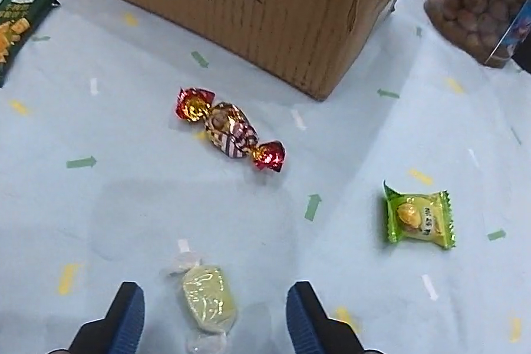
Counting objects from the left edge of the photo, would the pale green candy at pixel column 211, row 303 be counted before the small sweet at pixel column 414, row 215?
yes
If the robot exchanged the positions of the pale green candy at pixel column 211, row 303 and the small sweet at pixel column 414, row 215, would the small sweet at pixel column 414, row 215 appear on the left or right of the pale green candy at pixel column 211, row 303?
left
